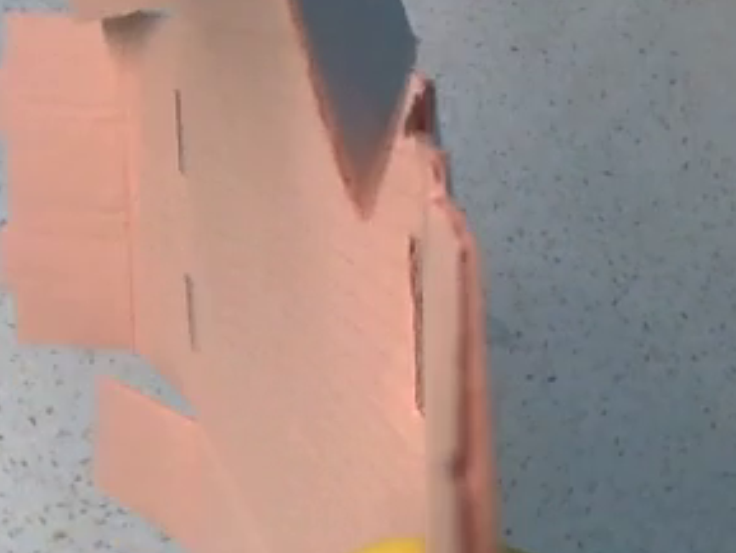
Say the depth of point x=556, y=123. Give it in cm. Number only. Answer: 56.4
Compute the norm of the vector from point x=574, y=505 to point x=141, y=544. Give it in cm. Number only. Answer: 18.9
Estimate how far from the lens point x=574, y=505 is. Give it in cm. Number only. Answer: 45.2
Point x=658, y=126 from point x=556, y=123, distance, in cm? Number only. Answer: 6.9
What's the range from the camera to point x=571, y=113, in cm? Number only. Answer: 57.1
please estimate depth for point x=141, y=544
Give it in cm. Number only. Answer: 39.8
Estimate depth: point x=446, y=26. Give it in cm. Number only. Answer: 57.9
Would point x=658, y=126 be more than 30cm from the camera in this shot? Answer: Yep
